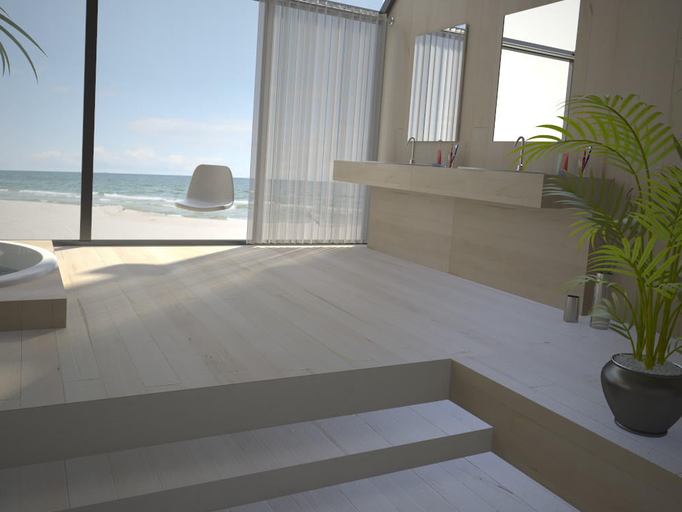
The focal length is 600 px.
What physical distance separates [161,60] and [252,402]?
44.7ft

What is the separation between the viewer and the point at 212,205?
448 centimetres

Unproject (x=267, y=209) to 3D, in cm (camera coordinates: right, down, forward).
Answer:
(-63, -39, 507)

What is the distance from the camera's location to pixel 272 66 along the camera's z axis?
4.91 metres

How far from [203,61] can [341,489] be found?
13.9 m

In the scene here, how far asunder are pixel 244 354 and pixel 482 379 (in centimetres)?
92

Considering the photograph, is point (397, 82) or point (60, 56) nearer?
point (397, 82)

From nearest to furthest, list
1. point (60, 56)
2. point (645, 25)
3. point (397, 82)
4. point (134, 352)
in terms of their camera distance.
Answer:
point (134, 352) < point (645, 25) < point (397, 82) < point (60, 56)

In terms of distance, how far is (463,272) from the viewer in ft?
14.1

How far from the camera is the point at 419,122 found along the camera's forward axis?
492 cm

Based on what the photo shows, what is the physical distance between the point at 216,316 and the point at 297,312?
16.3 inches

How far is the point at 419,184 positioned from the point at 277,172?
4.86 ft

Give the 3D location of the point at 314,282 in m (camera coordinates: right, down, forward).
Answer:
(-0.17, 0.17, 3.79)

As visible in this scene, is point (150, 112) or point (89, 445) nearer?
point (89, 445)

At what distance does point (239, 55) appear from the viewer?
1454 cm

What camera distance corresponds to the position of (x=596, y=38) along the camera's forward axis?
340cm

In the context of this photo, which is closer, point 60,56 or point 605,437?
point 605,437

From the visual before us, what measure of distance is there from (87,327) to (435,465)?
4.99 ft

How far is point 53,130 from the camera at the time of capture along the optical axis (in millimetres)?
13411

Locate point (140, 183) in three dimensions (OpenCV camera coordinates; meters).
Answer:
(-4.83, -1.76, 14.39)

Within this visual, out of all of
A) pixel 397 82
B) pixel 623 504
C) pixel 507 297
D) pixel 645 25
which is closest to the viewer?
pixel 623 504

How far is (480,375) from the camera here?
7.63 ft

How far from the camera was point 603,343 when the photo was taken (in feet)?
9.37
